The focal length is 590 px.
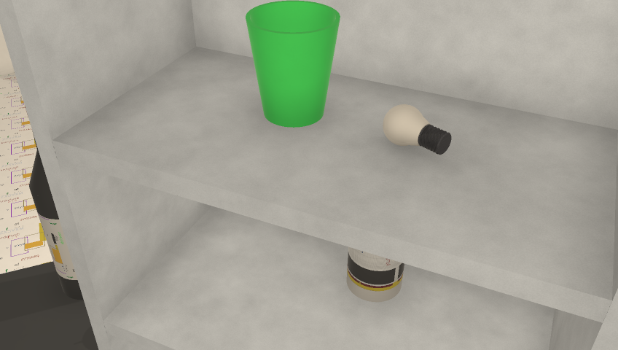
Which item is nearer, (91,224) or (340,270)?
(91,224)

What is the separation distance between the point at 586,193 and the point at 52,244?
2.222 ft

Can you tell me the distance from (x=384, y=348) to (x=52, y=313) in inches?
20.89

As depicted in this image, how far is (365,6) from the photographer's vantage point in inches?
19.14

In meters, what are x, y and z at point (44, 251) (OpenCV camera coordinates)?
(-0.911, 0.265, 2.037)

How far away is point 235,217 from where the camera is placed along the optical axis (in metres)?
0.67

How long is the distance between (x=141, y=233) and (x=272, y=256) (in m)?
0.14

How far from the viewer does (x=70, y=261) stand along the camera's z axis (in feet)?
2.66

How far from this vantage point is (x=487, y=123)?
1.512 ft

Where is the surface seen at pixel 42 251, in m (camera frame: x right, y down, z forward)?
(-0.919, 0.265, 2.037)

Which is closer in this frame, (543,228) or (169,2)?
(543,228)

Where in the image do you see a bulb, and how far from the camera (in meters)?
(414, 130), 0.411 meters

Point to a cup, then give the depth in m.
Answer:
(293, 58), 0.413 m

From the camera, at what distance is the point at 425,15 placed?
0.47 m

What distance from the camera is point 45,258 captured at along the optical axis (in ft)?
6.60

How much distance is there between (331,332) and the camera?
539 mm

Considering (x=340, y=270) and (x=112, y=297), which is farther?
(x=340, y=270)

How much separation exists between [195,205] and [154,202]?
0.268ft

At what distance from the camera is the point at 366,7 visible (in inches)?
19.16
